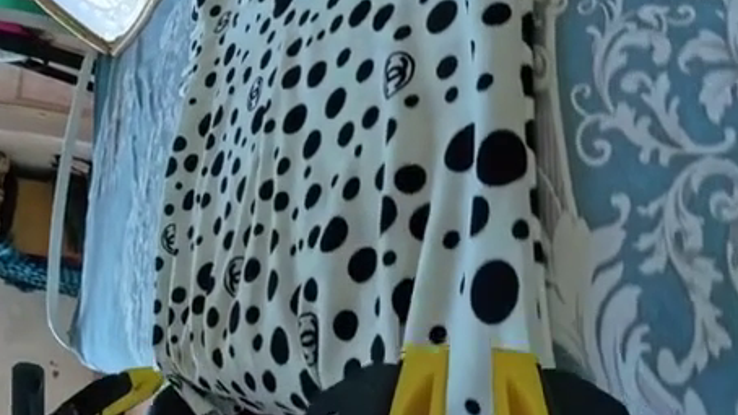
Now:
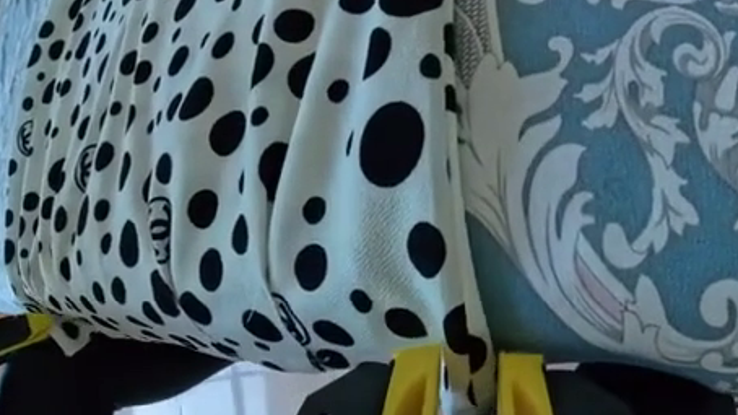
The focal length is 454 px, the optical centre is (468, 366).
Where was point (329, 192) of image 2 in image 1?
[448, 322]
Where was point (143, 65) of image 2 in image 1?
[281, 195]
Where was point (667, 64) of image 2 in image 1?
[705, 212]
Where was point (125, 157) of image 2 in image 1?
[272, 273]
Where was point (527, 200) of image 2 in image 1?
[599, 333]
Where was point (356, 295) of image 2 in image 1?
[469, 403]
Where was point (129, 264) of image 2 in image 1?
[279, 362]
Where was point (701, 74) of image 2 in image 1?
[733, 217]
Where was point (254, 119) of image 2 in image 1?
[385, 259]
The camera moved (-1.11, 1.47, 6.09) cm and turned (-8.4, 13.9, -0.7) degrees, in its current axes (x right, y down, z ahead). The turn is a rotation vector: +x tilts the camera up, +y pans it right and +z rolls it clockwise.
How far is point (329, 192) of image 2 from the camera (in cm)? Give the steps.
Same point in image 1: (448, 322)
Lens distortion: too large to triangulate
Depth by eye: about 20.2 cm
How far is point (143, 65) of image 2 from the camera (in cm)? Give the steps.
Same point in image 1: (281, 195)
Lens distortion: too large to triangulate
Depth by eye: about 25.3 cm
